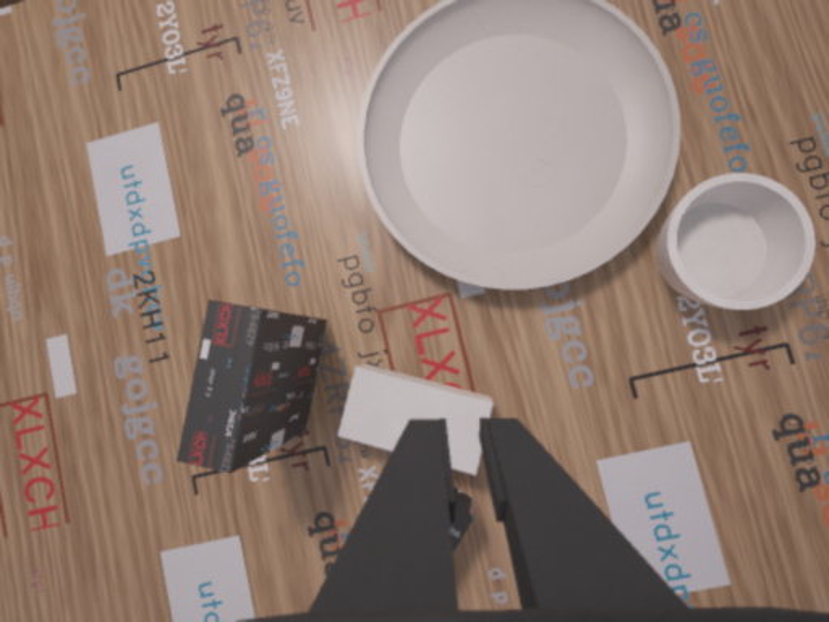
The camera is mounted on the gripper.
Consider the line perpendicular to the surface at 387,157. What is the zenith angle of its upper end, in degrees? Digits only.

26

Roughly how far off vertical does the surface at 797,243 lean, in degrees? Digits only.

8

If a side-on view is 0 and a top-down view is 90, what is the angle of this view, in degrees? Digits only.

83

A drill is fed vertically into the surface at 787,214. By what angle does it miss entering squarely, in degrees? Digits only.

81

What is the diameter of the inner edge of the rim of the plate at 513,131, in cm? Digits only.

20.0

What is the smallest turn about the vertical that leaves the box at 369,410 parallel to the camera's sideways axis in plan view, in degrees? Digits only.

14

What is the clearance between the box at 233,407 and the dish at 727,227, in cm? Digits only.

22.2

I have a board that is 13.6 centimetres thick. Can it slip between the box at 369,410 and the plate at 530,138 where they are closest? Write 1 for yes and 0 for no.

0

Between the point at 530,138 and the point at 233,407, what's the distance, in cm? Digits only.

25.4

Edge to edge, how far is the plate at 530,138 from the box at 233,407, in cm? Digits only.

7.4

